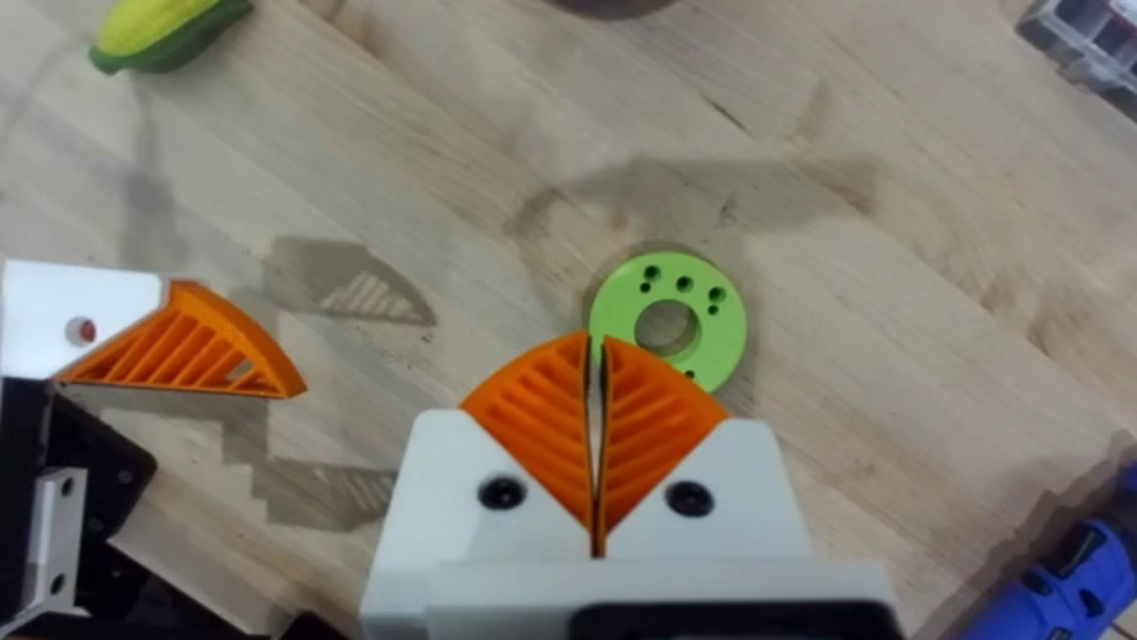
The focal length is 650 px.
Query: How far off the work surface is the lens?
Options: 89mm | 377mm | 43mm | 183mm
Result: 377mm
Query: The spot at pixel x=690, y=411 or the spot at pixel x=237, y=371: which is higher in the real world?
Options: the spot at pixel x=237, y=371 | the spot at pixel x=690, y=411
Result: the spot at pixel x=690, y=411
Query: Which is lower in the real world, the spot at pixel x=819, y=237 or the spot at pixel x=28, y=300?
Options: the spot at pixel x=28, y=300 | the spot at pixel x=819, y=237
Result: the spot at pixel x=819, y=237
